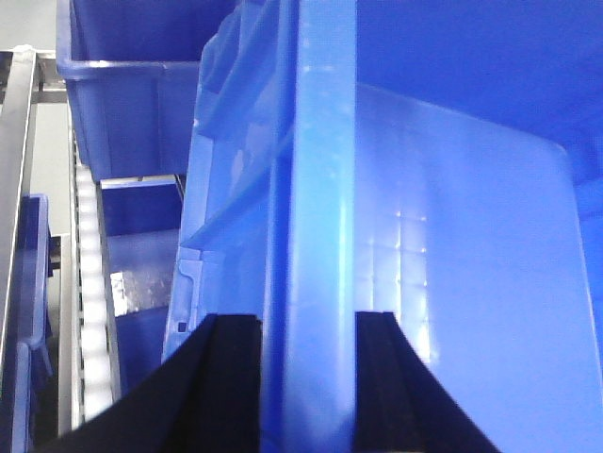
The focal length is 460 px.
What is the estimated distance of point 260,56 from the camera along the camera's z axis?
0.184m

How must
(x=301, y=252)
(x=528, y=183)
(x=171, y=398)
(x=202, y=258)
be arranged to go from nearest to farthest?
(x=171, y=398) → (x=301, y=252) → (x=202, y=258) → (x=528, y=183)

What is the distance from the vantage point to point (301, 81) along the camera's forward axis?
11.9 centimetres

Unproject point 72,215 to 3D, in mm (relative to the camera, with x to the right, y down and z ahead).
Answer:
(-285, 13, 610)

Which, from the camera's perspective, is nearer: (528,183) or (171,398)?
(171,398)

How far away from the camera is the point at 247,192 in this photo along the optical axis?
166 mm

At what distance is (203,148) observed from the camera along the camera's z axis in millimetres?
273

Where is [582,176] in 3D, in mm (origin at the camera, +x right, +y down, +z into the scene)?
(235, -23, 377)

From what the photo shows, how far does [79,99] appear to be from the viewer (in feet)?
1.689

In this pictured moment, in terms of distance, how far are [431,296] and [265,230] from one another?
15.5 centimetres

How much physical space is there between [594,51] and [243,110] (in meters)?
0.238

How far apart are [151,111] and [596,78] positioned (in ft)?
1.446

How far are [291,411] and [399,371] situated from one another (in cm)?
2.2

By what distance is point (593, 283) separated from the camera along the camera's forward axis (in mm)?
360

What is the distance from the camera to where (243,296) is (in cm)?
21.0

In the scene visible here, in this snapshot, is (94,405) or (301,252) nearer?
(301,252)

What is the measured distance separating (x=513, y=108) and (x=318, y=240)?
28.7 cm

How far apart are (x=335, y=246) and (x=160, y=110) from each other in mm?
489

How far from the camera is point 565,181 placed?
0.378 m

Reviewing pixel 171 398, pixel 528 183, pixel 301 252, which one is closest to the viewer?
pixel 171 398

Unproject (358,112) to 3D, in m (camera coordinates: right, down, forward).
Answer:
(0.047, -0.064, 0.321)

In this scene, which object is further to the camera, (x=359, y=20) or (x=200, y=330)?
(x=359, y=20)

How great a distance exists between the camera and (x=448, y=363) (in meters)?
0.291
